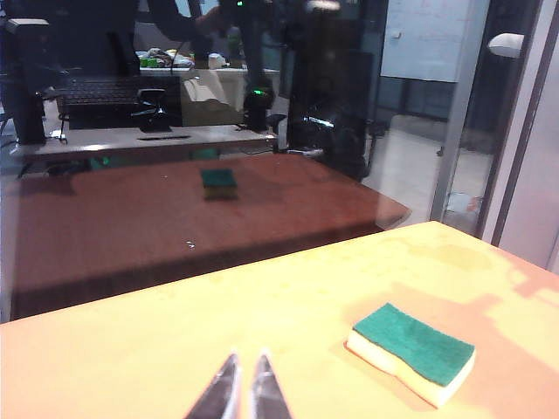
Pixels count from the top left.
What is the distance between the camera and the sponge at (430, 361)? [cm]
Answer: Its depth is about 37.0 cm.
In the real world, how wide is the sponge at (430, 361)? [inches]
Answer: Probably around 2.5 in.
